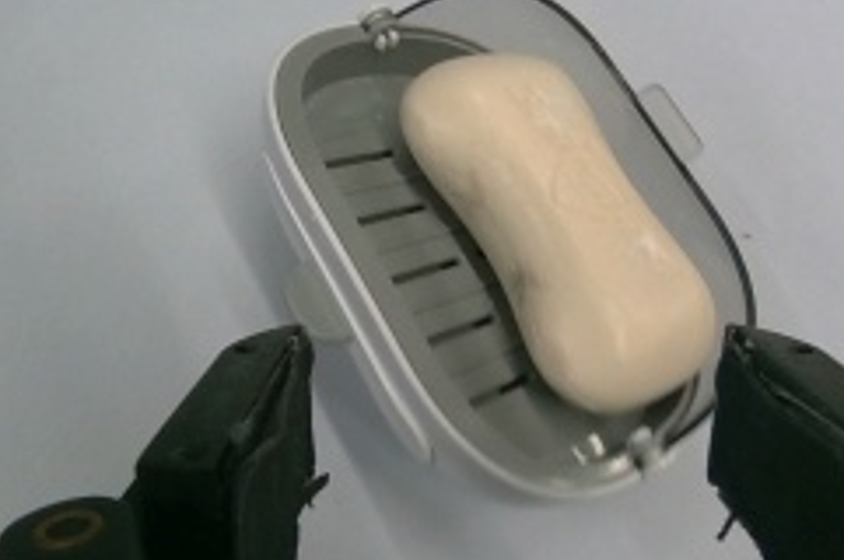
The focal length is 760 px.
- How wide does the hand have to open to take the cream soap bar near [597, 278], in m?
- Probably around 0.037 m.
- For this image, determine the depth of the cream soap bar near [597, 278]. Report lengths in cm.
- The cream soap bar near [597, 278] sits about 16.3 cm away.
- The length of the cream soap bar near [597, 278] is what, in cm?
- Somewhere around 9.1 cm.
